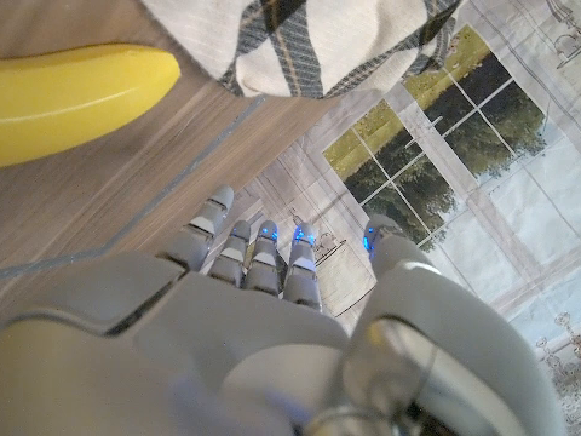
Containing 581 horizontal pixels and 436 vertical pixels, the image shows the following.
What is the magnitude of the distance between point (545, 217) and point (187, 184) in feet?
2.017

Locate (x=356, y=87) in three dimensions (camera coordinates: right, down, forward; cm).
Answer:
(8.8, -16.0, 36.5)

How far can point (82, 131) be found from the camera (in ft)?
0.407

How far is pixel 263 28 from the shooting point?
0.198 m

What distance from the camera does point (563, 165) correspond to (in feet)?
1.583

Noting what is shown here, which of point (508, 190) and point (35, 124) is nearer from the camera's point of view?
point (35, 124)

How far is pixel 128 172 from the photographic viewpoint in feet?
0.769

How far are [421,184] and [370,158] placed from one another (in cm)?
10.9

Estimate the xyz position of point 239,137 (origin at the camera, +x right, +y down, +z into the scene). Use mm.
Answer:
(-64, -93, 340)

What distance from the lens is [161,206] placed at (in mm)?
347

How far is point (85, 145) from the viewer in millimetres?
176

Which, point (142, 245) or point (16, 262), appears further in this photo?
point (142, 245)

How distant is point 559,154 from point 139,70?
2.143ft

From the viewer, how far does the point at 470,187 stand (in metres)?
0.512

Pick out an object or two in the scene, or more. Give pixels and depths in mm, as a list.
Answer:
- banana (18,103): 103 mm

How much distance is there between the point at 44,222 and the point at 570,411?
848 millimetres

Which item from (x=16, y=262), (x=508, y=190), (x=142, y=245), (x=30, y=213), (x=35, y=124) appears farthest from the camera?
(x=508, y=190)

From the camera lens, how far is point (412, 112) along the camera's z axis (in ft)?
1.724
